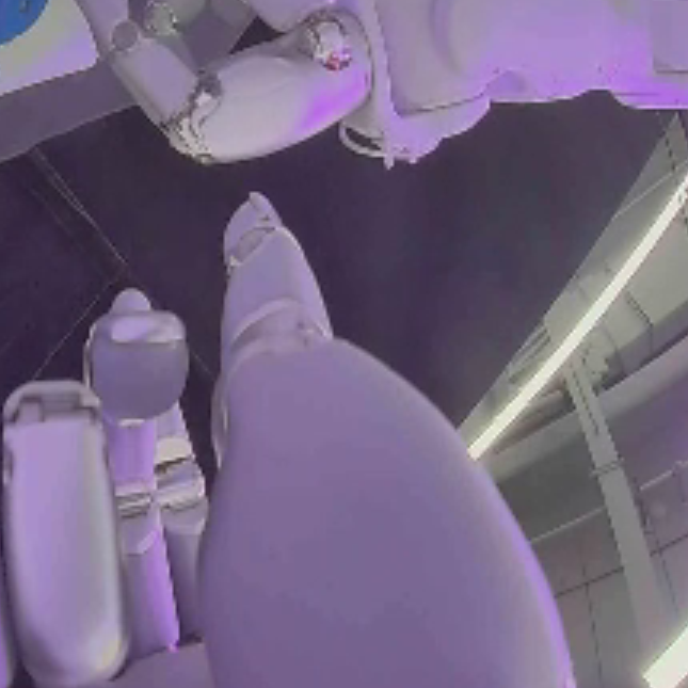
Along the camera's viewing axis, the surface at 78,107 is 359 millimeters out.
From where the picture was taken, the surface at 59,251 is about 775 millimeters away.
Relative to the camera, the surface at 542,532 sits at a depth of 2535 millimeters.
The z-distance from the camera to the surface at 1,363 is 615 millimeters.
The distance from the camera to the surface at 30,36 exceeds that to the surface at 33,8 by 40 millimeters.
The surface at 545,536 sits 2515 millimeters from the camera.
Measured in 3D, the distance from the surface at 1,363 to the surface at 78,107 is 488 millimeters.
